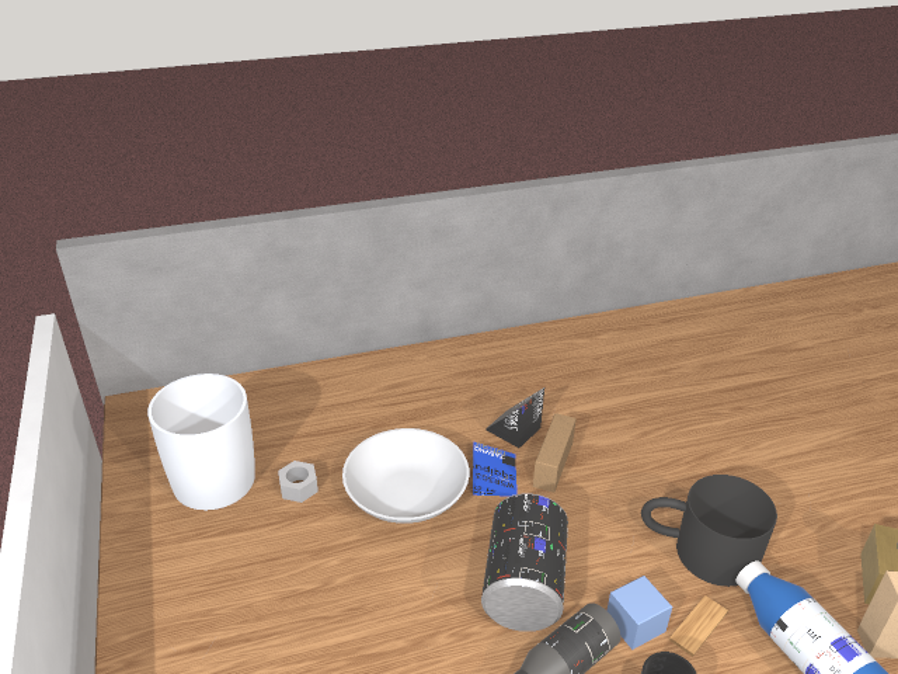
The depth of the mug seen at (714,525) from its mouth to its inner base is 64 mm.
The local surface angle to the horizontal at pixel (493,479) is 20°.
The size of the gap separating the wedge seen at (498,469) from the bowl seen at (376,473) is 10 mm.
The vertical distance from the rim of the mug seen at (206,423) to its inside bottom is 105 mm.
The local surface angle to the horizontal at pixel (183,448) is 89°.
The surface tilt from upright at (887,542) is 90°.
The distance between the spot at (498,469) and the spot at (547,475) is 59 mm.
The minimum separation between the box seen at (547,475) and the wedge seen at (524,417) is 20 mm.
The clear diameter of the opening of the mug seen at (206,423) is 92 mm.
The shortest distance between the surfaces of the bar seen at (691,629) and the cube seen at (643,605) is 7 mm.
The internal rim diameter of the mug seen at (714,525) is 81 mm.
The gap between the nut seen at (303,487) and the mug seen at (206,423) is 27 mm.
